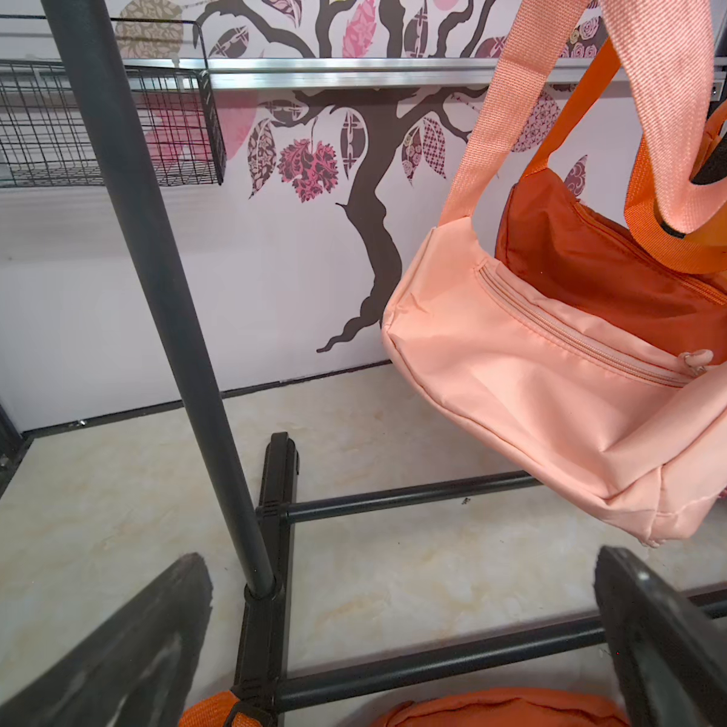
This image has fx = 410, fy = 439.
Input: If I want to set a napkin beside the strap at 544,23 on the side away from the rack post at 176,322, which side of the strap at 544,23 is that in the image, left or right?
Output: right
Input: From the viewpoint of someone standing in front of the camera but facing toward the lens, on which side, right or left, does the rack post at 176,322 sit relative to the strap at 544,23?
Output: right
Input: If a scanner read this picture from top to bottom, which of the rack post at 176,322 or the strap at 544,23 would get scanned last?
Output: the rack post
